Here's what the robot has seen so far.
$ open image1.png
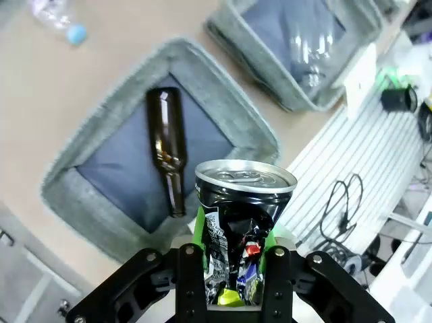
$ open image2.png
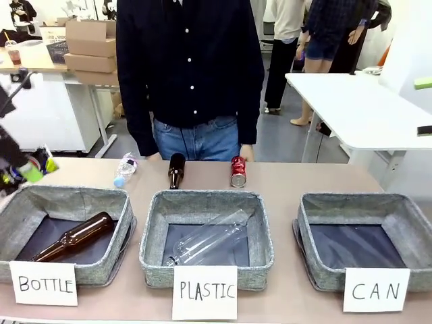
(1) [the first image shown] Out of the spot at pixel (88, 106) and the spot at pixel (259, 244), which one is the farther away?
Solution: The spot at pixel (88, 106)
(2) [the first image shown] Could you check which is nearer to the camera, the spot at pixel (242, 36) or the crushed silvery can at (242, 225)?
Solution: The crushed silvery can at (242, 225)
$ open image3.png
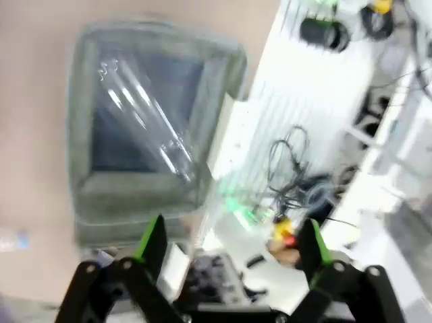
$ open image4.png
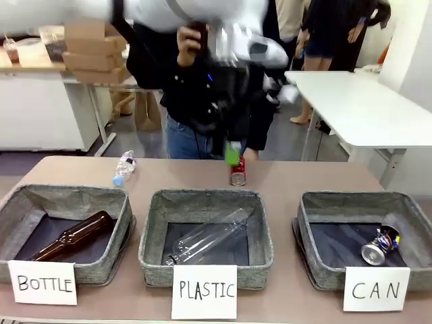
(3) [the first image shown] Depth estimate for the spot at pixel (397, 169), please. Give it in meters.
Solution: 0.672 meters
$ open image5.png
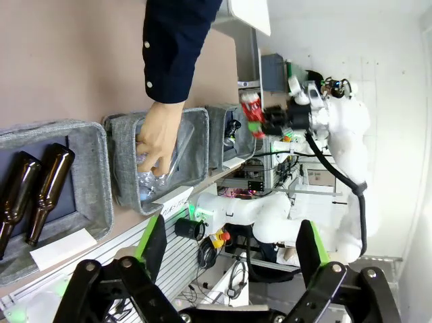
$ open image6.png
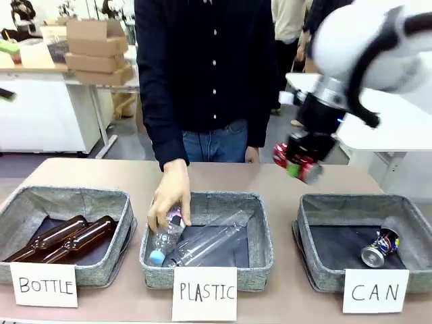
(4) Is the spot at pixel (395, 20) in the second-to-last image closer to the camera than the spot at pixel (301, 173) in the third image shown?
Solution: No
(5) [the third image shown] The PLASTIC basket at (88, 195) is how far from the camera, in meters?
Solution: 0.360 meters
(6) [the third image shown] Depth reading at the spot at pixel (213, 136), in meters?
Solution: 0.396 meters
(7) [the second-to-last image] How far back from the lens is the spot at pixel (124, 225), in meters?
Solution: 0.585 meters
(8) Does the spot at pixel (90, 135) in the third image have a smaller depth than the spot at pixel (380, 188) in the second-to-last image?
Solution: Yes
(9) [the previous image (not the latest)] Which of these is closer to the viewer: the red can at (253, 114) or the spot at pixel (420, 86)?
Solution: The red can at (253, 114)
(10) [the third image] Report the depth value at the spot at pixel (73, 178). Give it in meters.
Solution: 0.312 meters
